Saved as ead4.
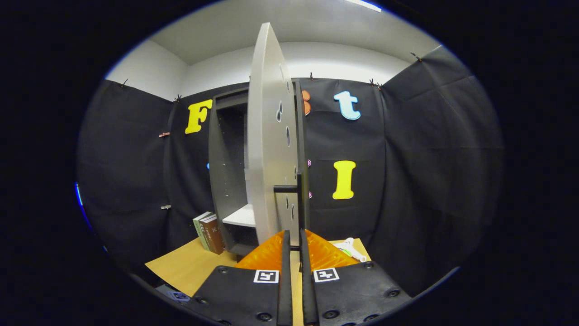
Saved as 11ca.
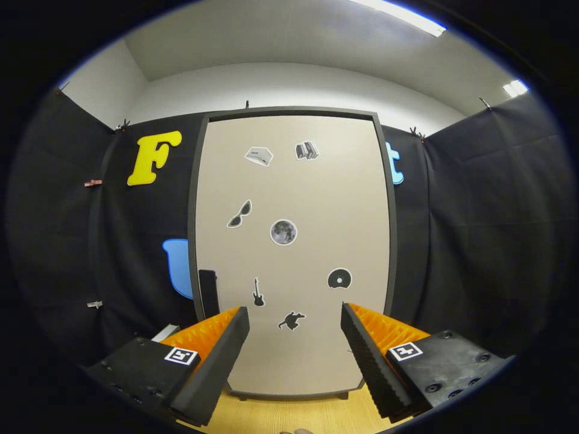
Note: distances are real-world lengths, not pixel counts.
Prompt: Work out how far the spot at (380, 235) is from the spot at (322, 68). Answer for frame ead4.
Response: Approximately 702 millimeters.

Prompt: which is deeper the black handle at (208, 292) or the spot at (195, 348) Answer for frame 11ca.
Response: The more distant is the black handle at (208, 292).

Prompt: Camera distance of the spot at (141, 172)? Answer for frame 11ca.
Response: It's 775 millimeters away.

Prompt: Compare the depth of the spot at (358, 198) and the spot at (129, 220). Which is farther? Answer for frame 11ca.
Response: That would be the spot at (129, 220).

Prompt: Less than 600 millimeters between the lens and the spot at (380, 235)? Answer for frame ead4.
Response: Yes

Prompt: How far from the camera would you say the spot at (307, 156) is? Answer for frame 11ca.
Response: Depth: 351 millimeters.

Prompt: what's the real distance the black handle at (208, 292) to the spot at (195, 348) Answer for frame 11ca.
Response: They're about 277 millimeters apart.

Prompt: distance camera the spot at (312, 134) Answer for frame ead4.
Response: That's 412 millimeters.

